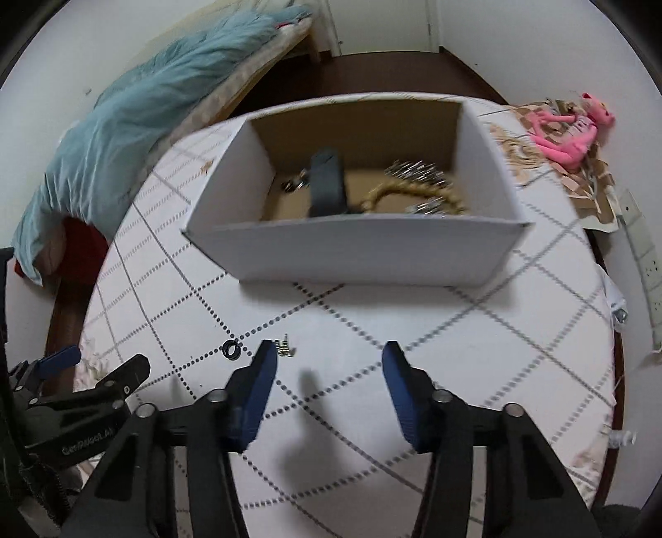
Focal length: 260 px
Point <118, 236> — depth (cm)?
27.5 cm
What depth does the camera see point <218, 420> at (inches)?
2.6 in
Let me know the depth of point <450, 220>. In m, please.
0.095 m
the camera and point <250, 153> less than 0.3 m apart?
yep
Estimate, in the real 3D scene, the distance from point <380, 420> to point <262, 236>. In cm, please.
12.0 cm
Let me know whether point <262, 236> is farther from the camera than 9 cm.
yep
